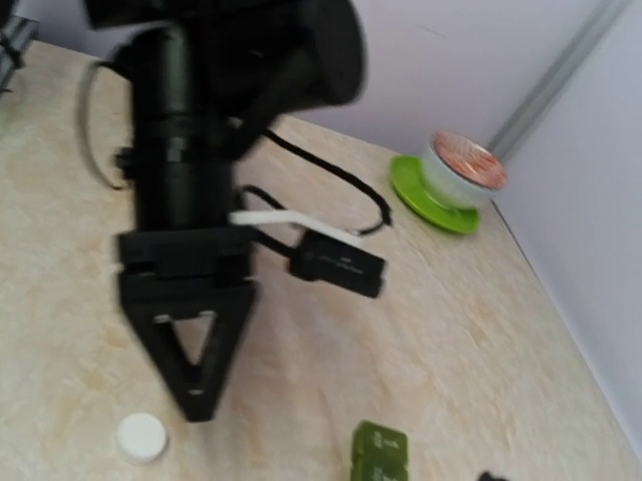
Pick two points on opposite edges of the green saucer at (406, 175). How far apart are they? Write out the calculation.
Real size ~ 14.4 cm
Opposite edges: (391, 163), (470, 233)
Size in pixels = sqrt((470 - 391)**2 + (233 - 163)**2) = 106 px
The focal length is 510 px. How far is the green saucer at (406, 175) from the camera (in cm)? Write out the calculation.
Depth = focal length * real size / size in pixels = 510 * 14.4 / 106 = 69.3 cm
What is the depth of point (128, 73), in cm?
24.5
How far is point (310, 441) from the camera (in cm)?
35.0
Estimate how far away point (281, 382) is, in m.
0.376
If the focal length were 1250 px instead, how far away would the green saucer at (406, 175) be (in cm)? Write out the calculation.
Depth = focal length * real size / size in pixels = 1250 * 14.4 / 106 = 169.8 cm
